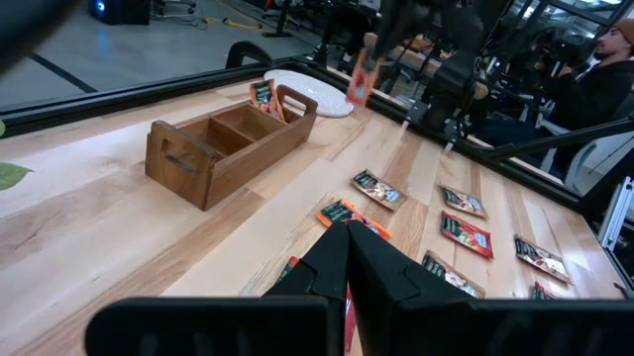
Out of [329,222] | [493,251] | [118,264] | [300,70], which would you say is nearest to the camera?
[118,264]

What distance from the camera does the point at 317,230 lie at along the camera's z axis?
347 millimetres

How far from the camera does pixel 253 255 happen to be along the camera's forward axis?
0.956ft

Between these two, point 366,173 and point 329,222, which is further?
point 366,173

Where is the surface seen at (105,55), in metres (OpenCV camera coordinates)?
(-1.584, -0.932, 2.360)

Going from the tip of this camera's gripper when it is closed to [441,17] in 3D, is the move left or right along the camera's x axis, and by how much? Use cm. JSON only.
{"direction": "right", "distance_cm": 13.3}

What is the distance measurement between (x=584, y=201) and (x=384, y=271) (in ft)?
2.647

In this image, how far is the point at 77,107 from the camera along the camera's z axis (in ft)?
1.169

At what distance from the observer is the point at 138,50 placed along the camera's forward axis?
2621 mm

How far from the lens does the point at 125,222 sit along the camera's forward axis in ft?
0.895

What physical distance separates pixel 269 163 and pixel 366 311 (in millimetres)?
335

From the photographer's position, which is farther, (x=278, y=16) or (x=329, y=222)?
(x=278, y=16)

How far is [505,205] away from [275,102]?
0.441 m

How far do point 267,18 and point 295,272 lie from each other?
16.280ft

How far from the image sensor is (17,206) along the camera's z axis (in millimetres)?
250

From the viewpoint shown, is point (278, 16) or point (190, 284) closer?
point (190, 284)

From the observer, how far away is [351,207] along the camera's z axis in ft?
1.320

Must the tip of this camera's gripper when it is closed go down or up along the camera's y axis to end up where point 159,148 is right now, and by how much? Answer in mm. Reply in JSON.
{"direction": "up", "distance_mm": 50}

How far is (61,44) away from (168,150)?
9.093 feet

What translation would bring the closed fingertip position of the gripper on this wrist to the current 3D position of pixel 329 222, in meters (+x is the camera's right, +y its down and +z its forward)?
(0.002, 0.028, 0.253)

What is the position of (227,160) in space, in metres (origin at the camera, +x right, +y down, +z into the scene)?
(-0.088, -0.020, 0.307)

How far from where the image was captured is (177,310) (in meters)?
0.035

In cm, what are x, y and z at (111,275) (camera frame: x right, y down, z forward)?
(-15.1, 6.9, 23.2)

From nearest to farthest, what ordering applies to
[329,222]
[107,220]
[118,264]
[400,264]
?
[400,264]
[118,264]
[107,220]
[329,222]

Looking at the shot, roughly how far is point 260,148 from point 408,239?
0.208 metres

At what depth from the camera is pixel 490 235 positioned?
18.42 inches

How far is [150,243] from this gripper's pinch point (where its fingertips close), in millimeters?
218
